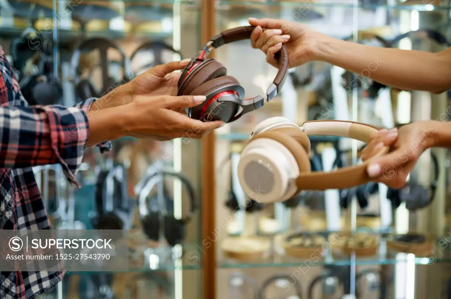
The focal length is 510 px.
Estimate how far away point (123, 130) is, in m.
0.698
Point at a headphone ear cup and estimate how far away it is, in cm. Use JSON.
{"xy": [201, 76], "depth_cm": 74.3}
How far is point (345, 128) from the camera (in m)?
0.656
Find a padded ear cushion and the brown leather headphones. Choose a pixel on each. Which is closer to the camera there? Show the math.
Padded ear cushion: at (290, 147), depth ≈ 59.6 cm
Brown leather headphones: at (224, 85), depth ≈ 72.4 cm
Depths: 59.6 < 72.4
Closer: padded ear cushion
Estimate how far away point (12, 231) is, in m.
0.826
